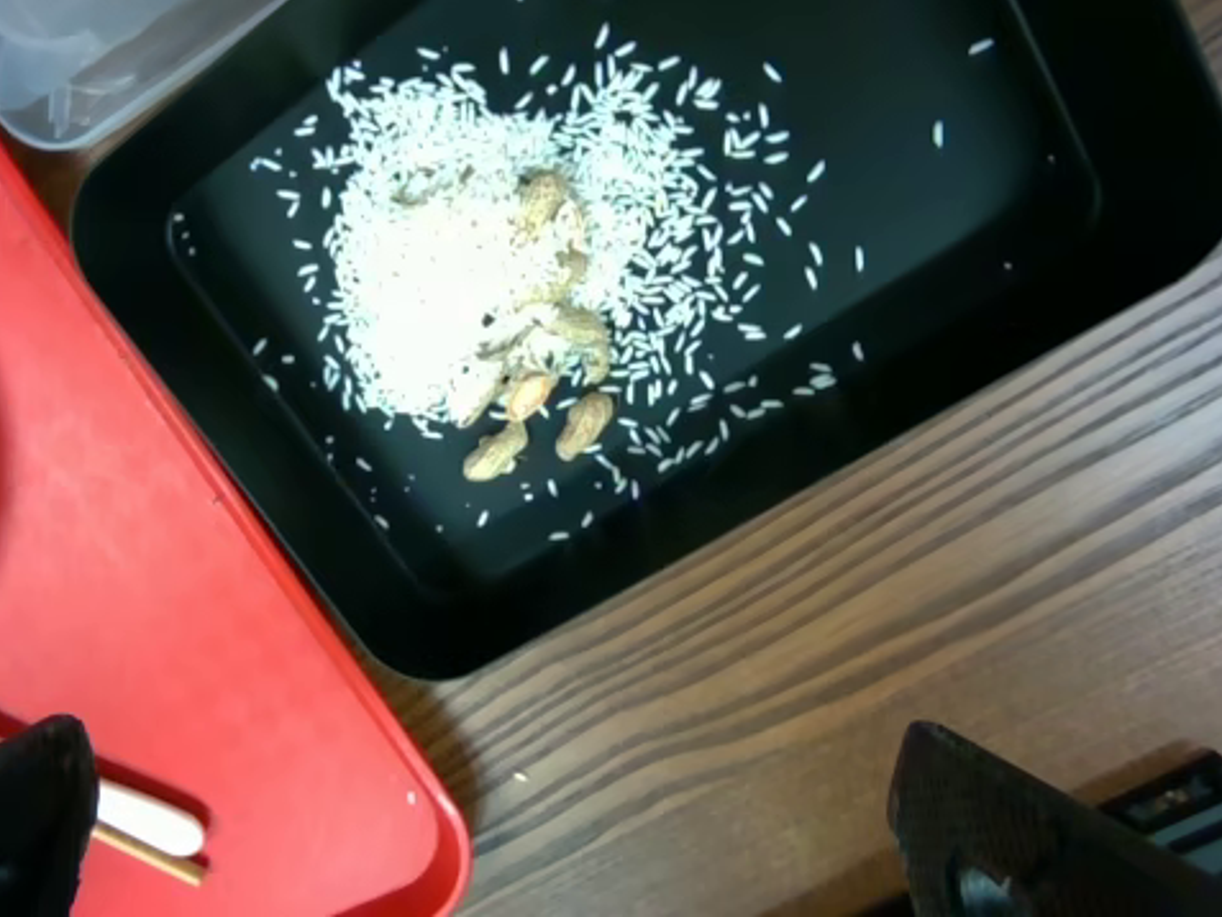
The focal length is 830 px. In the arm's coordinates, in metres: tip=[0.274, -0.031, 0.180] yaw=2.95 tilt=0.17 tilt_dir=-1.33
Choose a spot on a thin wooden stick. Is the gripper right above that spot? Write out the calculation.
Thin wooden stick: pixel (178, 867)
Where the gripper would land: (535, 410)
Gap right in the image ≈ -0.144 m
Gap up in the image ≈ -0.199 m
Image right, in the arm's axes = (cos(yaw), sin(yaw)) = (cos(2.95), sin(2.95)) = (-0.982, 0.190)
Image up, in the arm's axes = (-sin(yaw), cos(yaw)) = (-0.190, -0.982)
Move = gap right × image right + gap up × image up = -0.144 × (-0.982, 0.190) + (-0.199) × (-0.190, -0.982) = (0.179, 0.168) m
New position = tip + move = (0.274, -0.031) + (0.179, 0.168) = (0.453, 0.137) m
Distance to move = √(0.179² + 0.168²) = 0.245 m
Lined up (within 0.02 m)? 0.245 ≥ 0.02, so no
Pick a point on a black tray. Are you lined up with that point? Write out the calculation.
Black tray: pixel (1026, 226)
Where the gripper would land: (535, 410)
Gap right in the image ≈ 0.145 m
Gap up in the image ≈ 0.059 m
Image right, in the arm's axes = (cos(yaw), sin(yaw)) = (cos(2.95), sin(2.95)) = (-0.982, 0.190)
Image up, in the arm's axes = (-sin(yaw), cos(yaw)) = (-0.190, -0.982)
Move = gap right × image right + gap up × image up = 0.145 × (-0.982, 0.190) + 0.059 × (-0.190, -0.982) = (-0.154, -0.030) m
New position = tip + move = (0.274, -0.031) + (-0.154, -0.030) = (0.120, -0.061) m
Distance to move = √((-0.154)² + (-0.030)²) = 0.157 m
Lined up (within 0.02 m)? 0.157 ≥ 0.02, so no
